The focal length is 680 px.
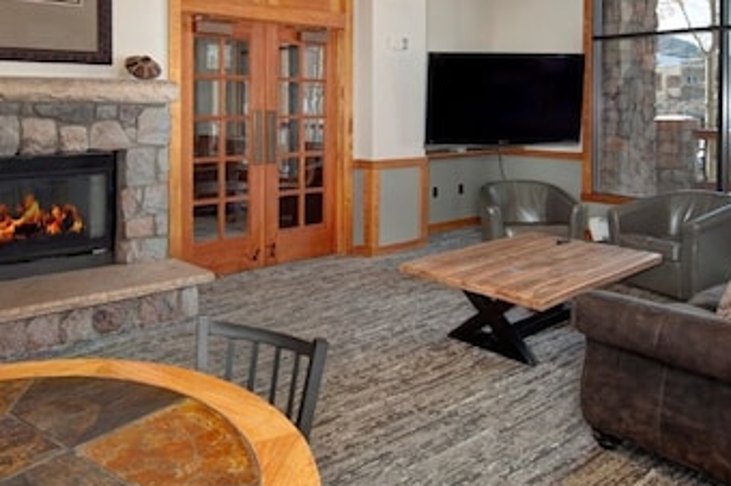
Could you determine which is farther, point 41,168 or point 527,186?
point 527,186

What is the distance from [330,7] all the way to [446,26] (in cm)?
178

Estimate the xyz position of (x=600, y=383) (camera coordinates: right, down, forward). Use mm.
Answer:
(884, 520, 2628)

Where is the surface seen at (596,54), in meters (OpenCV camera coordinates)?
(2.18, -1.78, 6.30)

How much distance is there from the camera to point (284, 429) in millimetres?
1396

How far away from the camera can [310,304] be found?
15.3ft

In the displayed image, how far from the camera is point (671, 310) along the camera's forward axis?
94.9 inches

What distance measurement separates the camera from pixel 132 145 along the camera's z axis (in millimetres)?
4410

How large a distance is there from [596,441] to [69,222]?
339 cm

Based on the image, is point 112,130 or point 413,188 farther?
point 413,188

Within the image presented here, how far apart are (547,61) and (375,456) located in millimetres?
4498

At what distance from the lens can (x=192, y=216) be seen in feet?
17.1

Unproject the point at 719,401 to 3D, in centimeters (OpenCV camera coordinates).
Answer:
(115, 51, 229)

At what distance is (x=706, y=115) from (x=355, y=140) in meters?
2.98

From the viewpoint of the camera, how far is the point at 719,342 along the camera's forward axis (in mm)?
2234

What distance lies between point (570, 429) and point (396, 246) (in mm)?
3520

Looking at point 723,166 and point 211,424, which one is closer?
point 211,424

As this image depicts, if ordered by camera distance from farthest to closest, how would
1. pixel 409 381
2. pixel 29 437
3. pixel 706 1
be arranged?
pixel 706 1 > pixel 409 381 > pixel 29 437

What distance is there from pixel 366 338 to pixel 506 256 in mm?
922

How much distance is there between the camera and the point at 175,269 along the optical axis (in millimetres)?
4390

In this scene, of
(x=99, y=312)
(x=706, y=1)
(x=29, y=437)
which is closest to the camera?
(x=29, y=437)

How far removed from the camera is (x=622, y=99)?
627 cm

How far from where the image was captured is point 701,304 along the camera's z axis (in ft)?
9.95
